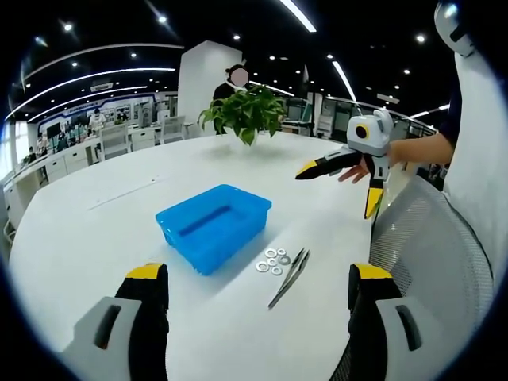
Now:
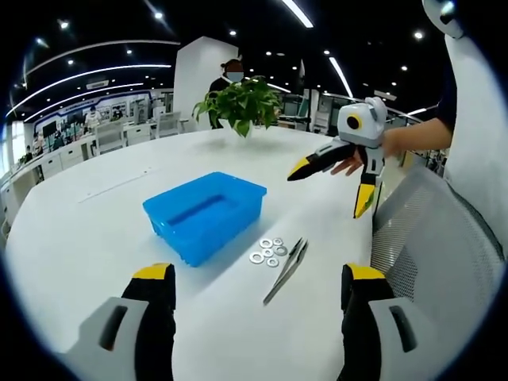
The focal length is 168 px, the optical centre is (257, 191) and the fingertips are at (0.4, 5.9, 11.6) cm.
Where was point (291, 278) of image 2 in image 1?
[293, 285]
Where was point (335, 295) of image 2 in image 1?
[338, 301]
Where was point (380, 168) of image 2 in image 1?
[387, 174]
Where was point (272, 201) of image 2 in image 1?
[277, 213]
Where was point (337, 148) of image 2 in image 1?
[345, 155]
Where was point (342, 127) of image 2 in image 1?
[351, 136]
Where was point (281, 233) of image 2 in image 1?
[285, 244]
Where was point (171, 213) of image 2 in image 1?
[181, 224]
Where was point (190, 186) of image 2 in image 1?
[200, 199]
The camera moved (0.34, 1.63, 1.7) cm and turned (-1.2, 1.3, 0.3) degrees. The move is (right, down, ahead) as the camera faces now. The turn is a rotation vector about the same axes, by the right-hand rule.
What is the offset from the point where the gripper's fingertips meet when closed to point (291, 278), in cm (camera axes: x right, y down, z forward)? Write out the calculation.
In image 1: (293, 285)
Lens distortion: too large to triangulate
Depth ≈ 18.1 cm
Right of the camera ≈ 4.1 cm
Down from the camera ≈ 10.6 cm
From the fingertips = (right, down, depth) - fingertips = (4.1, 10.6, 18.1) - (0.4, 5.9, 11.6) = (3.7, 4.7, 6.5) cm
Is that point where the fingertips would close? no
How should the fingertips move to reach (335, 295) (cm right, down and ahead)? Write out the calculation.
In image 1: (338, 301)
Lens distortion: too large to triangulate
Depth ≈ 15.5 cm
Right of the camera ≈ 9.2 cm
Down from the camera ≈ 12.3 cm
From the fingertips = (right, down, depth) - fingertips = (9.2, 12.3, 15.5) - (0.4, 5.9, 11.6) = (8.8, 6.4, 3.9) cm
Is that point where the fingertips would close? no
